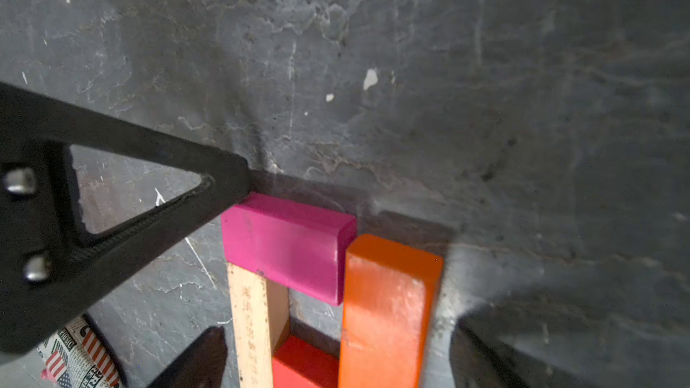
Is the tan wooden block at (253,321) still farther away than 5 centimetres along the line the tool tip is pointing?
no

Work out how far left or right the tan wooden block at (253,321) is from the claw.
Estimate: 41 millimetres to the left.

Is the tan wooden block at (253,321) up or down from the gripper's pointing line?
Shift down.

